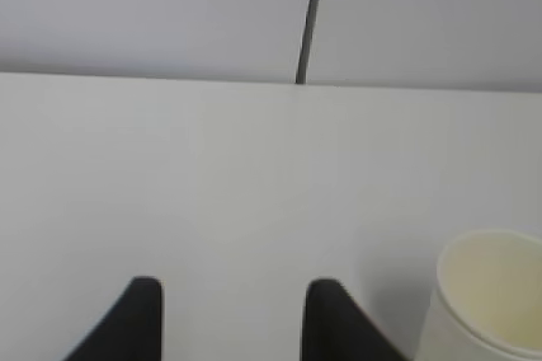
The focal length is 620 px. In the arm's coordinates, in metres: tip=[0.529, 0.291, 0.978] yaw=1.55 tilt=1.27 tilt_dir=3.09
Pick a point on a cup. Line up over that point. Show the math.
Cup: at (513, 318)
Going straight down, the gripper lands: below the image
Offset right in the image ≈ 0.155 m
Offset up in the image ≈ 0.119 m
Image right, in the arm's axes = (cos(yaw), sin(yaw)) = (cos(1.55), sin(1.55)) = (0.021, 1.000)
Image up, in the arm's axes = (-sin(yaw), cos(yaw)) = (-1.000, 0.021)
Move = offset right × image right + offset up × image up = 0.155 × (0.021, 1.000) + 0.119 × (-1.000, 0.021) = (-0.116, 0.157) m
New position = tip + move = (0.529, 0.291) + (-0.116, 0.157) = (0.413, 0.448) m
Distance to move = √((-0.116)² + 0.157²) = 0.195 m
Lined up to begin with (within 0.02 m)? 0.195 ≥ 0.02, so no
